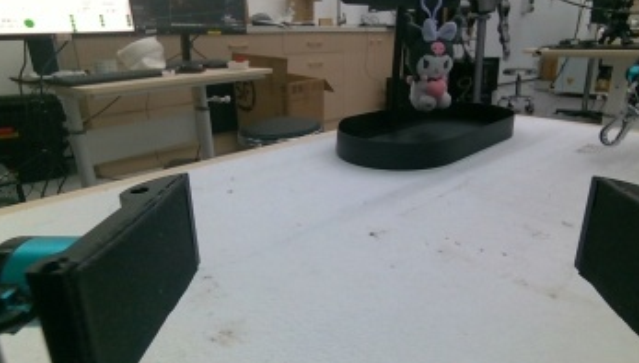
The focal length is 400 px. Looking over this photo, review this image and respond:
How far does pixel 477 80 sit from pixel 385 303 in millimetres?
3608

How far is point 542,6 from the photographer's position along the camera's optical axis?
13.518ft

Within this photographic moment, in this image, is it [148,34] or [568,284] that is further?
[148,34]

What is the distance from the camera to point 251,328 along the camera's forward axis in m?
0.201

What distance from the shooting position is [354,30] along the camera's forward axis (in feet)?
10.321

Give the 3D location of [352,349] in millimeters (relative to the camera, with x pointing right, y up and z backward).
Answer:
(16, -77, -184)

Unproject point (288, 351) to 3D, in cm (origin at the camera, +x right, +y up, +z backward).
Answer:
(-1.4, -7.7, -18.6)

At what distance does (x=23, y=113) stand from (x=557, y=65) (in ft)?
16.031

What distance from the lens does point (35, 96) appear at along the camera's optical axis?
2.239 meters

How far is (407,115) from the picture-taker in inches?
23.94

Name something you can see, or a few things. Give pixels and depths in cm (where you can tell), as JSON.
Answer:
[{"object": "toy", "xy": [433, 69], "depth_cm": 51.9}, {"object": "tray", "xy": [389, 150], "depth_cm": 41.3}, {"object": "clip", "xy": [612, 128]}]

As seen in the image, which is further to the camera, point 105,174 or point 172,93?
point 105,174

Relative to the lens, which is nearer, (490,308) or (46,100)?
(490,308)

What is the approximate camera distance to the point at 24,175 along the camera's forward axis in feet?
7.617

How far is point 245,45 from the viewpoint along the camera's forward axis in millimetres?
2659

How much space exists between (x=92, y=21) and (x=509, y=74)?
13.399ft

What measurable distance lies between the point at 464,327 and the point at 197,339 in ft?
0.423

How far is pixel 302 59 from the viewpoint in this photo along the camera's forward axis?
295.4 centimetres
